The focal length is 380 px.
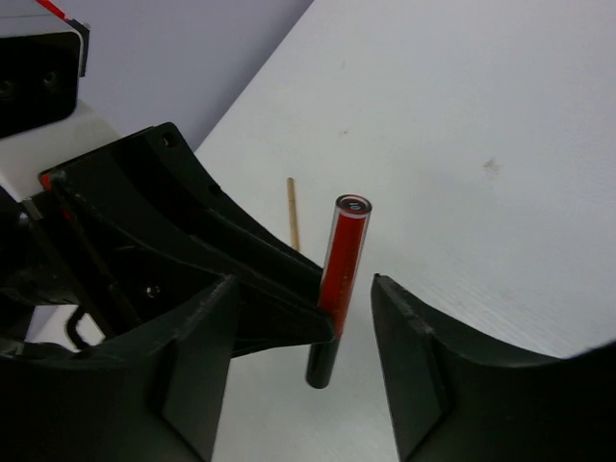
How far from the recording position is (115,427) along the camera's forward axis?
0.194ft

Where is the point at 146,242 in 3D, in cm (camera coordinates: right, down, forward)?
(-6.0, 0.5, 14.3)

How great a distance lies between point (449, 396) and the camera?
67mm

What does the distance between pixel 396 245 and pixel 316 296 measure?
226 millimetres

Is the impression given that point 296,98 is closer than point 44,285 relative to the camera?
No

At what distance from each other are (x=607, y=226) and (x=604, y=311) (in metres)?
0.066

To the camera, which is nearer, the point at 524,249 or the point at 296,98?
the point at 524,249

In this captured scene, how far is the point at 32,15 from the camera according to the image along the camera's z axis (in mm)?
135

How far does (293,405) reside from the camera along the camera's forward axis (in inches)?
14.14

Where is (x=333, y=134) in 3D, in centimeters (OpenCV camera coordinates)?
(3.8, -12.5, 49.8)

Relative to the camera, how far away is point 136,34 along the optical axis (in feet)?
1.963

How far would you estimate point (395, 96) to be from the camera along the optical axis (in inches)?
18.36

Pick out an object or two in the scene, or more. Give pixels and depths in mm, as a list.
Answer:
- tan pencil (294, 207): 476 mm

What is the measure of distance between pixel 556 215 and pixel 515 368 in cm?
31.8

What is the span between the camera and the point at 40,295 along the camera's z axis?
19.8cm

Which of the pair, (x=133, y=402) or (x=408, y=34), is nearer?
(x=133, y=402)

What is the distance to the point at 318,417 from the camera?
34.1cm
